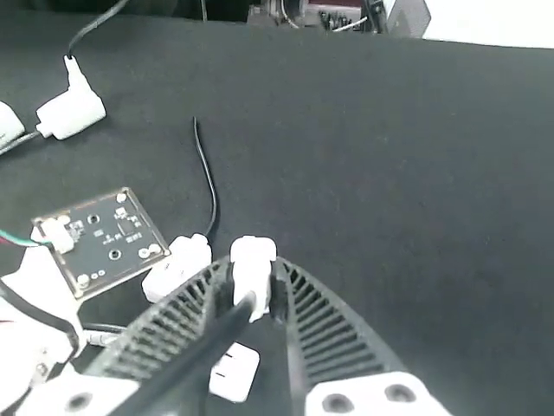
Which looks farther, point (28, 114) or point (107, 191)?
point (28, 114)

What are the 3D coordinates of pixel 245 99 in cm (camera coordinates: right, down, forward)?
(-2.5, -9.6, 36.6)

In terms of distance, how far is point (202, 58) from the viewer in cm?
38.8

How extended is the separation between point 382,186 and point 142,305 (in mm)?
207

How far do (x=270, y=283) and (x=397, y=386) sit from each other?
0.175ft

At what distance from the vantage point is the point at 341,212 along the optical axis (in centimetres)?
31.4

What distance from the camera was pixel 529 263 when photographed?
0.30m

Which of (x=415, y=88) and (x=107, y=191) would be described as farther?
(x=415, y=88)

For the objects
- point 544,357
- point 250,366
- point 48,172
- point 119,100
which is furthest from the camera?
point 119,100

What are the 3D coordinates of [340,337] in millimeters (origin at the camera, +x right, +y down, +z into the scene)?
(16, 31, 91)

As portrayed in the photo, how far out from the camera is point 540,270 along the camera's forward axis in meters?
0.30

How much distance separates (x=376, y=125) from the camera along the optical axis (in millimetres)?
359

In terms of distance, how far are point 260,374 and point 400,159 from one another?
21.0cm

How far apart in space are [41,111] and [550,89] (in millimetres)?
475

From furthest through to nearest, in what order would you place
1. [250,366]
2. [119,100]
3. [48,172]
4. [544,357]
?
[119,100] > [48,172] > [544,357] > [250,366]

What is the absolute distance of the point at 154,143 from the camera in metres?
0.34

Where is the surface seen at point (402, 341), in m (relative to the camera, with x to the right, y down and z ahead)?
(0.088, 0.095, 0.269)

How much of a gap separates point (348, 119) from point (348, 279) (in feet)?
0.50

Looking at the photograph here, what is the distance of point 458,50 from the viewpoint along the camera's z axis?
41.3 centimetres

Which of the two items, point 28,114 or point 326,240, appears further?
point 28,114

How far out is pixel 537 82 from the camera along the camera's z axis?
0.40 m

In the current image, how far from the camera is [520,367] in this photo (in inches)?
10.45

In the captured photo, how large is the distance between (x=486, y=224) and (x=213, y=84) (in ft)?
0.88
